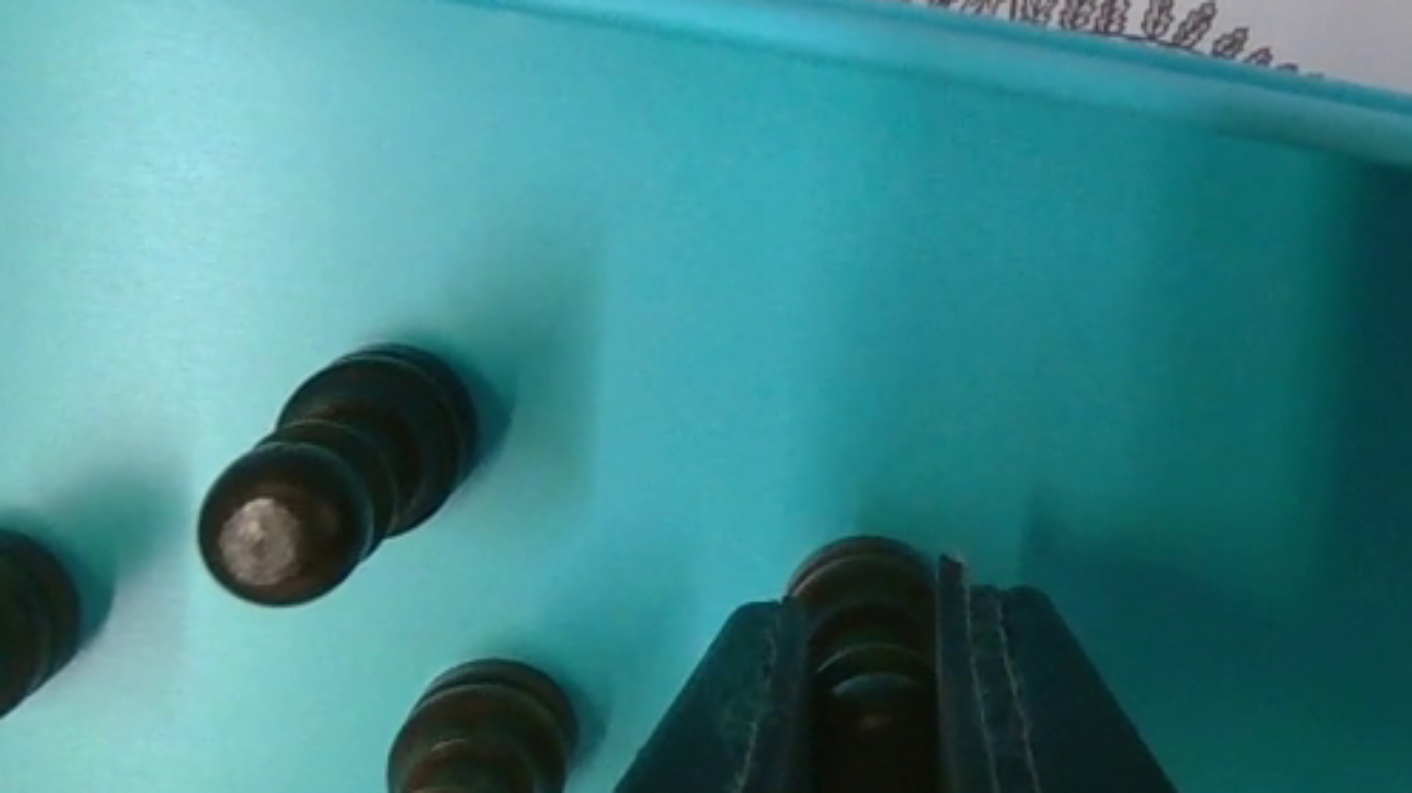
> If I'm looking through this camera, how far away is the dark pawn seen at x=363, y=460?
89 mm.
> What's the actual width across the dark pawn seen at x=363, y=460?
12 mm.
